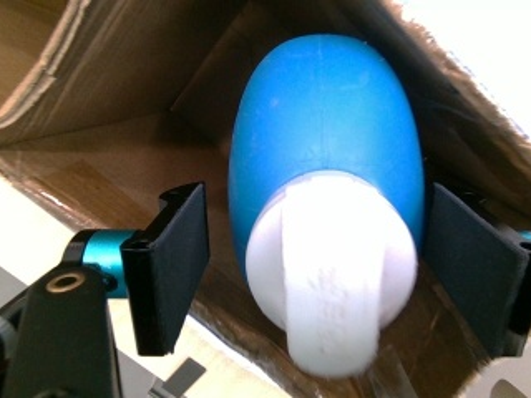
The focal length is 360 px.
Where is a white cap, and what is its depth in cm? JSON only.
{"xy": [332, 256], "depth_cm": 6.0}
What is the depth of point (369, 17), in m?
0.083
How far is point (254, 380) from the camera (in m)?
0.333
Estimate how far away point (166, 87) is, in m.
0.198
